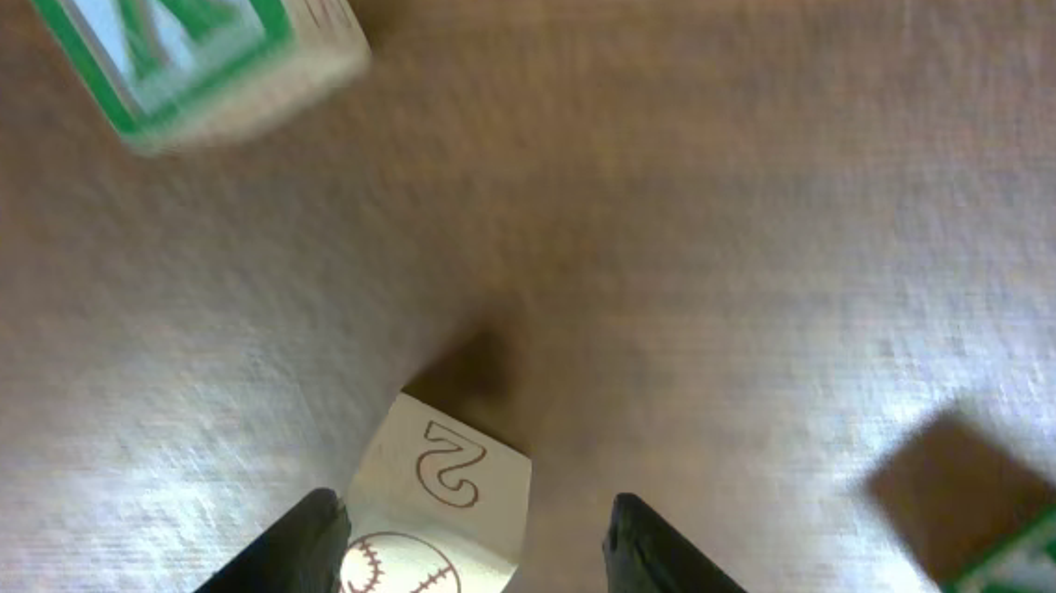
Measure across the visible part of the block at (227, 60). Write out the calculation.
Physical size ≈ 4.2 cm
Opposite edges: (71, 60), (367, 60)
Size in the image = 367 - 71 = 296 px
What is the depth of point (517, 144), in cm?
10.4
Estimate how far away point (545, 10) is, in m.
0.097
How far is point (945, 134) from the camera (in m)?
0.095
